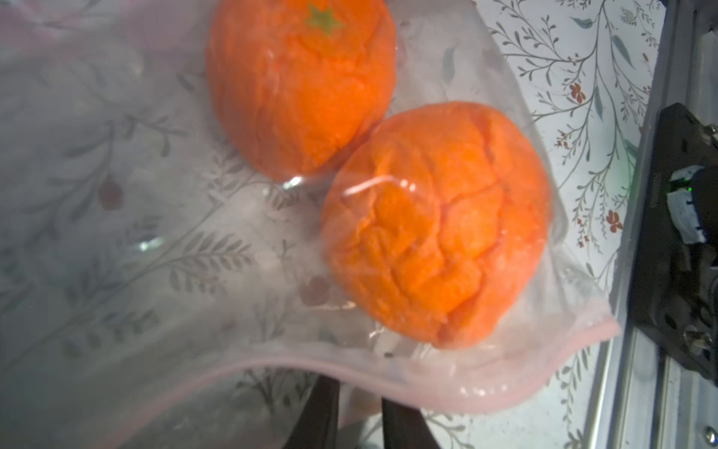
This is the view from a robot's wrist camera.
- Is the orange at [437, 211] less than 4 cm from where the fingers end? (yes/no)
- No
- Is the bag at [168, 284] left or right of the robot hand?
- Going by the photo, left.
